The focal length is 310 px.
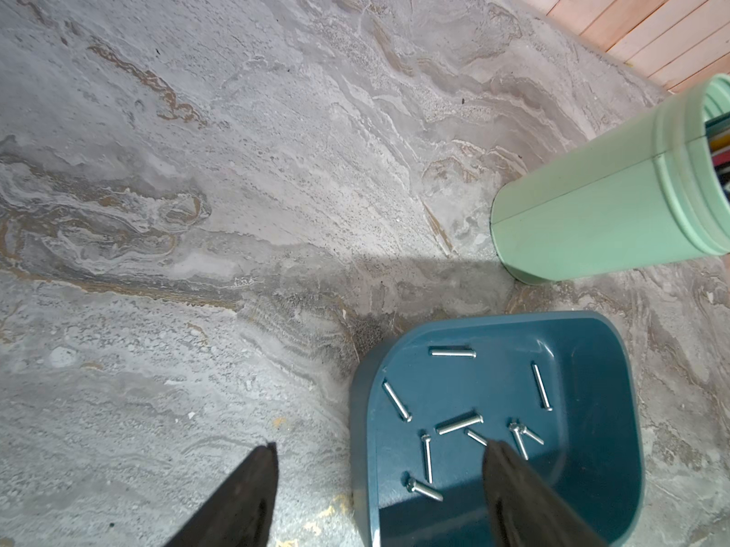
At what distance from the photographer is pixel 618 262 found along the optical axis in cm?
21.6

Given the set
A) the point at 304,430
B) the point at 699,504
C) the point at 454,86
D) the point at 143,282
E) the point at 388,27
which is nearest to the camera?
the point at 143,282

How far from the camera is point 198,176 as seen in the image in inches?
8.07

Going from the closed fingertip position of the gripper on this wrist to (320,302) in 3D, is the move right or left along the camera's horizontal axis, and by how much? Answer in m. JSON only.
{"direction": "left", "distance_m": 0.036}

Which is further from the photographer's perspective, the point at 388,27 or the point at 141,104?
the point at 388,27

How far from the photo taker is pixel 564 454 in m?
0.279

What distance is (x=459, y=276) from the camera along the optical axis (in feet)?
0.890

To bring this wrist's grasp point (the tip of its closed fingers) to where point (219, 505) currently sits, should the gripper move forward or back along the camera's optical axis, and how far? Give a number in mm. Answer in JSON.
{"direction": "back", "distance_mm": 25}

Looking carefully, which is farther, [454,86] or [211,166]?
[454,86]

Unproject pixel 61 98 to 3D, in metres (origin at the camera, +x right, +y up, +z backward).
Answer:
(-0.171, 0.093, -0.185)

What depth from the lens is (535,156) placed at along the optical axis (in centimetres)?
33.1

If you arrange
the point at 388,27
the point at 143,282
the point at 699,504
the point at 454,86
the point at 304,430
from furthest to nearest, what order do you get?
the point at 699,504
the point at 454,86
the point at 388,27
the point at 304,430
the point at 143,282

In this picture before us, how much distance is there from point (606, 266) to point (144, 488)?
0.332m

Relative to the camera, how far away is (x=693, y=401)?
39.3 centimetres

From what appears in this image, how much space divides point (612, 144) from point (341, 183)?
18.8 cm

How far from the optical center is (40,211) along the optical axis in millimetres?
175

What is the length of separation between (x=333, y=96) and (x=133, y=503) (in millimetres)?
279

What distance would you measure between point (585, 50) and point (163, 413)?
58.0cm

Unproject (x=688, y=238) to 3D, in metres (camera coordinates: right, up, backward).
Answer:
(0.190, 0.019, -0.170)

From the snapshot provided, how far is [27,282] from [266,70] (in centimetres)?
18.8

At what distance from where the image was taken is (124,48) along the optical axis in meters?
0.200

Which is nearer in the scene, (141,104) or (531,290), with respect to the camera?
(141,104)

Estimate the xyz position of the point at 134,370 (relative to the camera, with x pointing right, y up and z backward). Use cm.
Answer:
(-12.9, -5.2, -17.9)

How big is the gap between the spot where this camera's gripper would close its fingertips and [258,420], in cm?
13.1

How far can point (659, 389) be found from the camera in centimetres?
36.6

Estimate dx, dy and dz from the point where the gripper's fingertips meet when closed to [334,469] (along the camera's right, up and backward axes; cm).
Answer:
(-2.5, -7.4, -11.6)

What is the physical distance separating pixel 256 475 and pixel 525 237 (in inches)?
10.08
